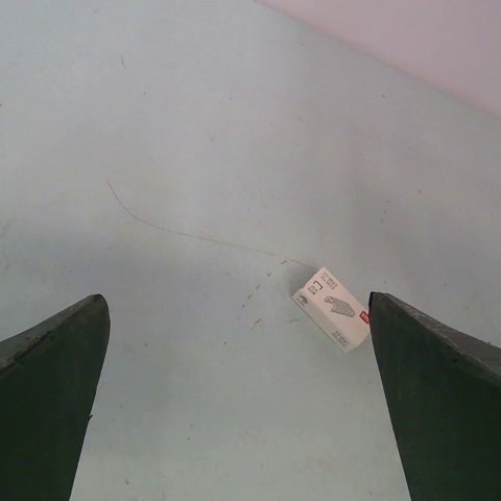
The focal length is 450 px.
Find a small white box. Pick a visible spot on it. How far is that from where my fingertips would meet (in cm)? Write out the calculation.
Where the fingertips would meet: at (238, 305), depth ≈ 14.9 cm
Small white box: at (328, 303), depth ≈ 30.7 cm
Ahead = object depth − fingertip depth = 30.7 − 14.9 = 15.8 cm
Right of the fingertips ≈ 6.0 cm
Down from the fingertips ≈ 1.7 cm
Distance = √(ahead² + right² + down²) = √(15.8² + 6.0² + 1.7²) = 17.0 cm
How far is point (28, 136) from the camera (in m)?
0.306
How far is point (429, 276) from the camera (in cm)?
39.6
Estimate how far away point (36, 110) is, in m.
0.323
